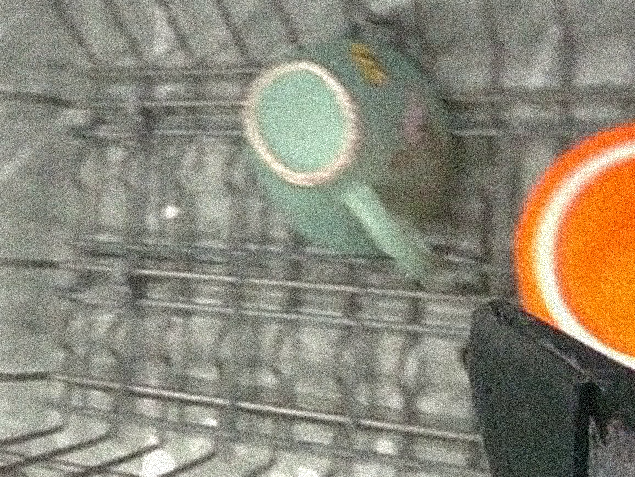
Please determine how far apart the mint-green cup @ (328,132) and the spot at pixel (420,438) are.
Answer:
14.4 cm
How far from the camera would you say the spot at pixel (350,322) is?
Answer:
38.8 cm
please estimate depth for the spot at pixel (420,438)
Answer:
38.0 cm
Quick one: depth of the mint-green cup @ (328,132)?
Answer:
32.4 cm
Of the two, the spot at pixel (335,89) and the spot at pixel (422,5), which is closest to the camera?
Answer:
The spot at pixel (335,89)
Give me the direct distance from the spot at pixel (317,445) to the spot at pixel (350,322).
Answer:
5.8 cm
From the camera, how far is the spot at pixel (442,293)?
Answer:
37.8 cm
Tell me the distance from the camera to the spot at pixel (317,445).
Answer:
39.4 cm
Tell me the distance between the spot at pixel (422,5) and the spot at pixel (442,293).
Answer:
12.8 cm
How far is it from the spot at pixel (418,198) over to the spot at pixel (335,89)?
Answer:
5.9 cm
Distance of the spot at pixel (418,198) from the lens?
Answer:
35.1 cm
